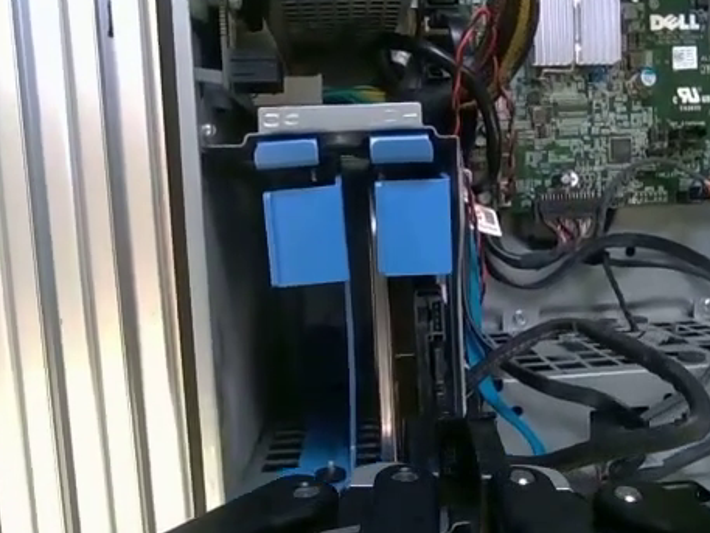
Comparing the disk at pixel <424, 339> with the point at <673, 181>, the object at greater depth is the point at <673, 181>.
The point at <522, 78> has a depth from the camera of 29.6 cm.
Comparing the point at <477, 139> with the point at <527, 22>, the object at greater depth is the point at <477, 139>.
